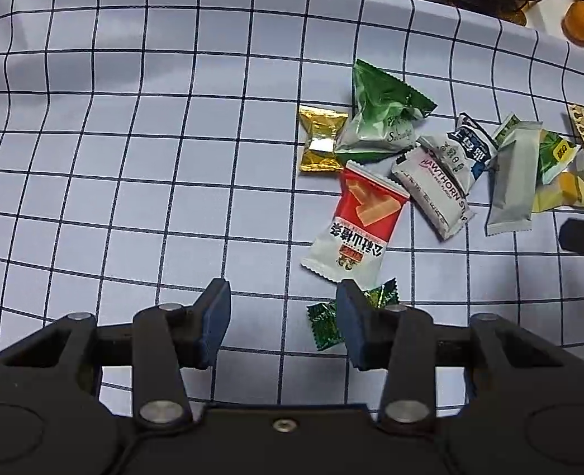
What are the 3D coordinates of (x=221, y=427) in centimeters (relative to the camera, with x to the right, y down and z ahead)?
(-1.1, 3.0, 6.1)

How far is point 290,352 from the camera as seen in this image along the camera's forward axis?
255mm

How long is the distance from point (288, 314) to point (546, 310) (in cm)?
19.1

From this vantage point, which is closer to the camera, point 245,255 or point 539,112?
point 245,255

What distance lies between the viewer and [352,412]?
0.064 metres

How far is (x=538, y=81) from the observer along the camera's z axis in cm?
31.2

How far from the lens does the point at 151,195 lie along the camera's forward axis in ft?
0.907

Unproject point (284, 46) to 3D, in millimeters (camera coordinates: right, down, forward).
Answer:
(-6, -146, 296)

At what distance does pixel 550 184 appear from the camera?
10.91 inches

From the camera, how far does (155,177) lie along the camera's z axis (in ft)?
0.919

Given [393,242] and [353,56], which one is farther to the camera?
[353,56]

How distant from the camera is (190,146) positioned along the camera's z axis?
28.6cm

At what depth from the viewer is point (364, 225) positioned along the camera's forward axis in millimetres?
264

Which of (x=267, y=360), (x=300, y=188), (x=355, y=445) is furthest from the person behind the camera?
(x=300, y=188)

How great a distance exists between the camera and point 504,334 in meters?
0.087

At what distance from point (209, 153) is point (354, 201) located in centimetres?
10.7

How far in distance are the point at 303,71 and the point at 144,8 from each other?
5.34 inches

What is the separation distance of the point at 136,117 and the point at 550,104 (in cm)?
35.5

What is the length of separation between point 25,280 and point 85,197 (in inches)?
3.06

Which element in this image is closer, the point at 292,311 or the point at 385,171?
the point at 292,311

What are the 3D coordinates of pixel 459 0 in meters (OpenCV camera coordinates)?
(0.156, -0.212, 0.314)

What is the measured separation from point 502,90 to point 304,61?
6.84 inches

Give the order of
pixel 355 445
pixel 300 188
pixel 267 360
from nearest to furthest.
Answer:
pixel 355 445
pixel 267 360
pixel 300 188
